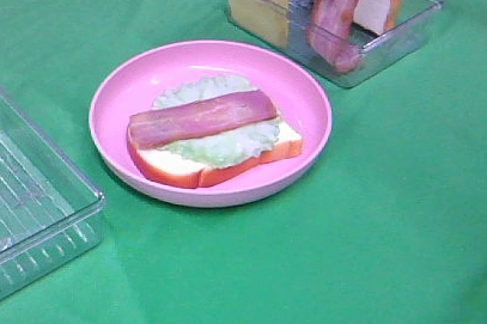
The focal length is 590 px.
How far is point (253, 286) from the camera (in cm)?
43.3
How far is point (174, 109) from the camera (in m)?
0.521
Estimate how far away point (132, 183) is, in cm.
47.9
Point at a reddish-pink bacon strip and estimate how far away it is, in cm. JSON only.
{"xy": [159, 127], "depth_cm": 50.8}
